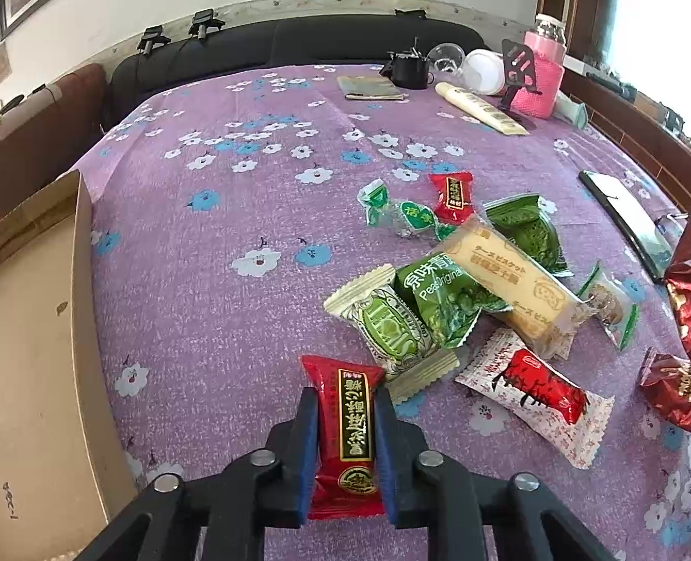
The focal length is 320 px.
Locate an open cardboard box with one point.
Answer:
(13, 372)

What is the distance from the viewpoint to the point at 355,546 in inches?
3.35

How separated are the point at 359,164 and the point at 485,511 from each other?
0.802 feet

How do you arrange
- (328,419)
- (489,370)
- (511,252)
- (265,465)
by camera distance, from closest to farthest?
(265,465) < (328,419) < (489,370) < (511,252)

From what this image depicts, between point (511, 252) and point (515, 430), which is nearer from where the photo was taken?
point (515, 430)

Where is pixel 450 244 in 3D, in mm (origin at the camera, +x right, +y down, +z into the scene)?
(57, -20, 167)

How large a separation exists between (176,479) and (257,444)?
5.3cm

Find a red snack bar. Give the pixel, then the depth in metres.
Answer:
(348, 433), 0.098 metres

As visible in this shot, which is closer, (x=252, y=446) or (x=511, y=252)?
(x=252, y=446)

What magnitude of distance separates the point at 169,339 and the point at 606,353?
24.6cm

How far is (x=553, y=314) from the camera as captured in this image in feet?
0.428

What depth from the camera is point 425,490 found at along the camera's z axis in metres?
0.065

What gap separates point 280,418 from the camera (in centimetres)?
11.9

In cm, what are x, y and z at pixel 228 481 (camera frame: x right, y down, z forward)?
(-2.9, 4.9, 6.2)

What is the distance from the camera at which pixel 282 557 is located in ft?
0.266

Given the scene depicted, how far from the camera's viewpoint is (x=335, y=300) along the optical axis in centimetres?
13.8

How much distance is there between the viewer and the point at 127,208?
0.220 metres

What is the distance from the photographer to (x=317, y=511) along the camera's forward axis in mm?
85

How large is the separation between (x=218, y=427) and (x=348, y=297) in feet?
0.261
